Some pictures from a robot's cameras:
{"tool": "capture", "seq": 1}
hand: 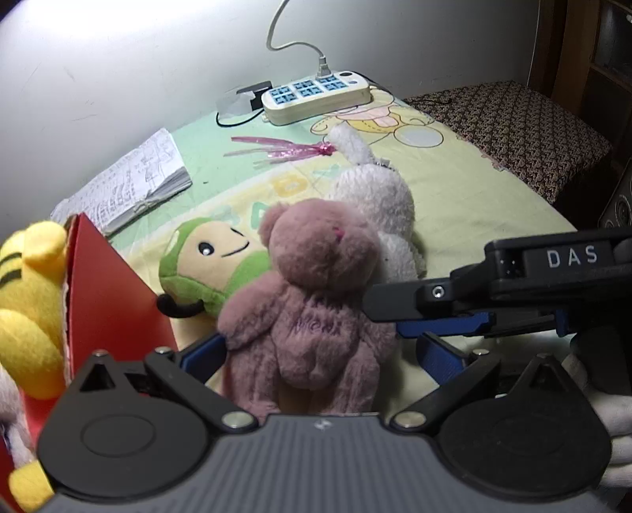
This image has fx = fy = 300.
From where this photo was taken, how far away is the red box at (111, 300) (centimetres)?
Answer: 14.3 cm
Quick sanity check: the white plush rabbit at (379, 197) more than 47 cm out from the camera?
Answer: No
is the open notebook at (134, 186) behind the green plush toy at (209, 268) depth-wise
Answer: Yes
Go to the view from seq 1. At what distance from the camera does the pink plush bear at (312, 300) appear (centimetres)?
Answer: 14.5 cm
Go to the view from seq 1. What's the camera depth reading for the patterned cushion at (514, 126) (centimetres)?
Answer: 57.8 cm
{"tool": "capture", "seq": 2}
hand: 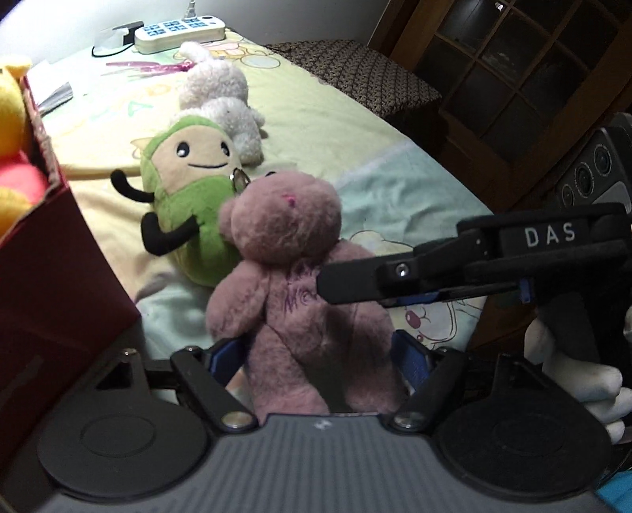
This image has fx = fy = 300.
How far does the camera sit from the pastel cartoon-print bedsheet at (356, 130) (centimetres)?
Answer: 35.7 cm
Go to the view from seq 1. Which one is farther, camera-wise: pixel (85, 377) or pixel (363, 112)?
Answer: Pixel (363, 112)
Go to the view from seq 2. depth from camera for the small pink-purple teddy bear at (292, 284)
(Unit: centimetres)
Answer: 14.1 cm
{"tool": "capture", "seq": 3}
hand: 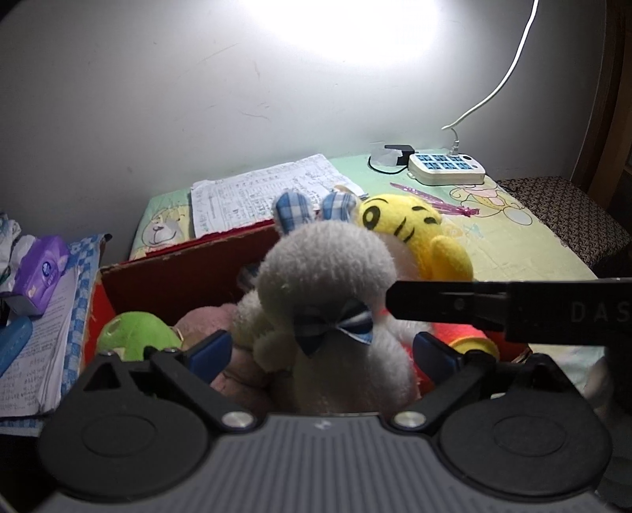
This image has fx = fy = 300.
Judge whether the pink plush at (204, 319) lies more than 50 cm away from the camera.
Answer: No
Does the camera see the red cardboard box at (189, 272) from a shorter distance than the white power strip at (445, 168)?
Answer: Yes
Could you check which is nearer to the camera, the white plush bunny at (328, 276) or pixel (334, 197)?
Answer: The white plush bunny at (328, 276)
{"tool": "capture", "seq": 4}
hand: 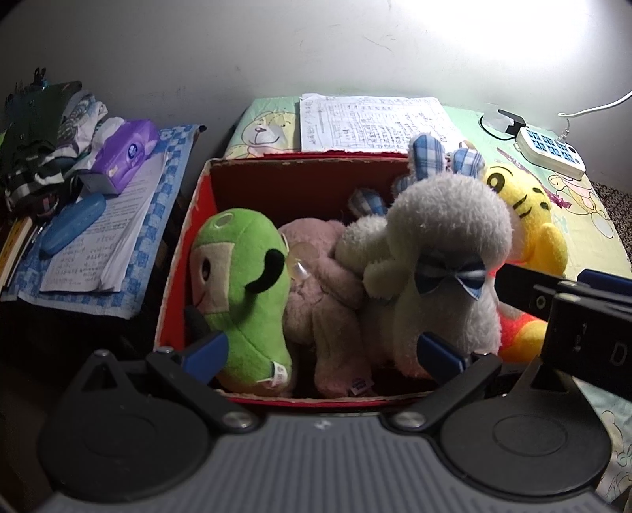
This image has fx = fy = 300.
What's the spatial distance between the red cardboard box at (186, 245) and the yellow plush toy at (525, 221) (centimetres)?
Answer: 23.9 cm
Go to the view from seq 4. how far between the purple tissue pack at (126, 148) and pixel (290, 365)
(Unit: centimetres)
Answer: 46.5 cm
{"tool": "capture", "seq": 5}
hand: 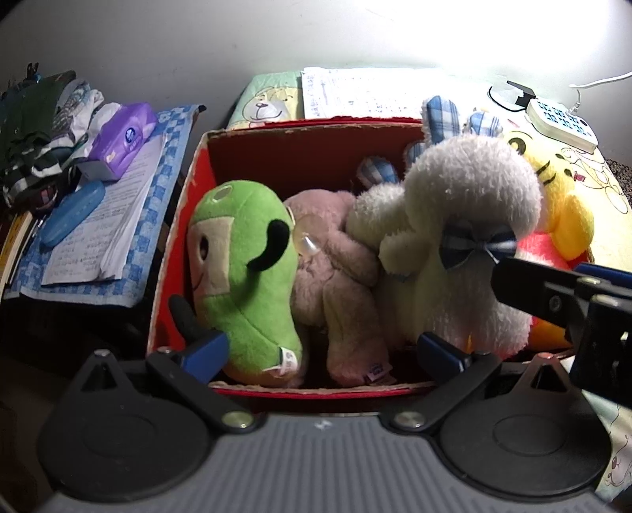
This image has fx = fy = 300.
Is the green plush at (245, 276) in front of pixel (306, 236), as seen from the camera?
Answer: Yes
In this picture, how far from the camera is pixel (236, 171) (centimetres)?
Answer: 22.9 cm
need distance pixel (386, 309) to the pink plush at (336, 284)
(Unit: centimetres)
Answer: 3.6 cm
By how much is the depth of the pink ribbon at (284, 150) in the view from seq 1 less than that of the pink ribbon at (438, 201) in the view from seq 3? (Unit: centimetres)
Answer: 15.0 cm
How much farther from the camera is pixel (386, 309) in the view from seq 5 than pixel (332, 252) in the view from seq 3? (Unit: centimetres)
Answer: 4.5 cm
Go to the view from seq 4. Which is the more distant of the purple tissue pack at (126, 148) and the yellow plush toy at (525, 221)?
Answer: The purple tissue pack
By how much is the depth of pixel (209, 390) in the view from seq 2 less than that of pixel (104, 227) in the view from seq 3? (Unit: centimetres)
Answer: 45.8 cm
